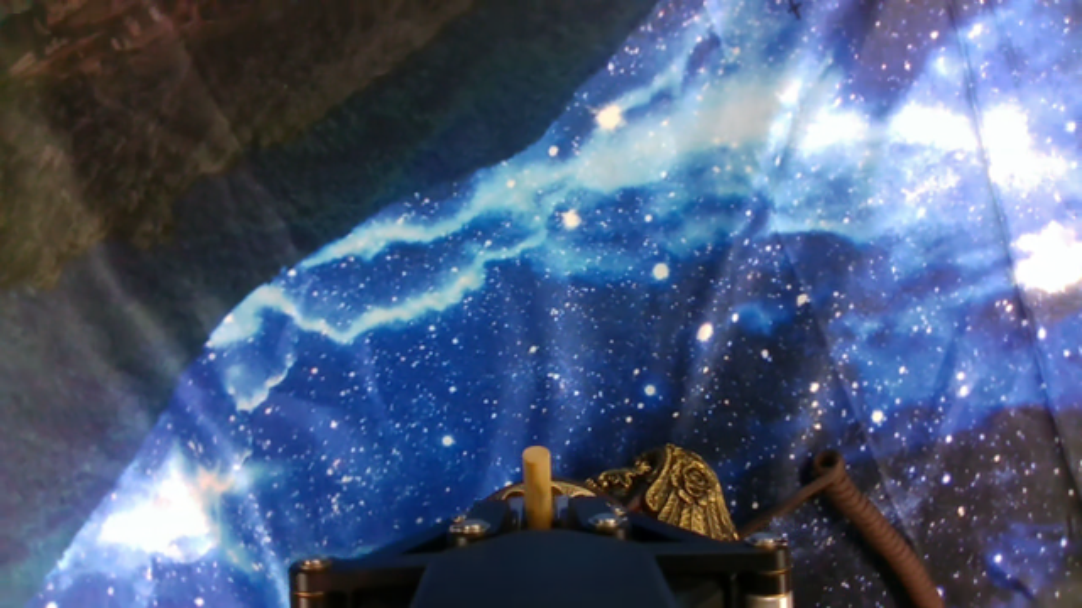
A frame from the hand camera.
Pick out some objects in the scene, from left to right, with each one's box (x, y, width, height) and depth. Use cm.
ornate bronze figurine: [585, 444, 152, 96]; 35.1 cm
brown coiled cord: [739, 451, 204, 157]; 39.2 cm

